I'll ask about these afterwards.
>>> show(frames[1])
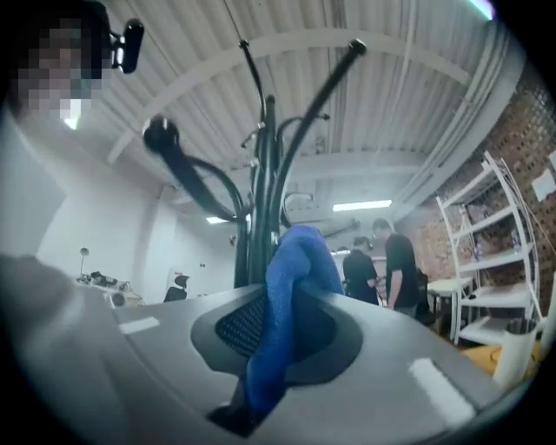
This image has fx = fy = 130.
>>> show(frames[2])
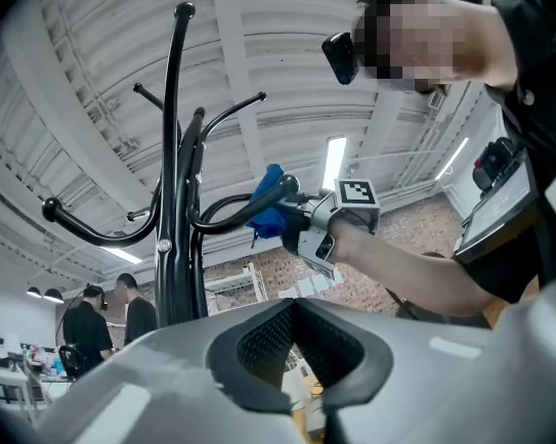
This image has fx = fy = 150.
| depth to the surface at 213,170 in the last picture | 1.87 meters |
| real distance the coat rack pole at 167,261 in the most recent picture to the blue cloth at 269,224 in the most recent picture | 0.17 meters |
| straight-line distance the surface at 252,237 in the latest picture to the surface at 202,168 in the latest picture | 1.48 meters |
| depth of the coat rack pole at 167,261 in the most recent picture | 0.11 meters |
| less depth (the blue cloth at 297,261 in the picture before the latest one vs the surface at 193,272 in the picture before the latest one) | the blue cloth at 297,261 in the picture before the latest one |
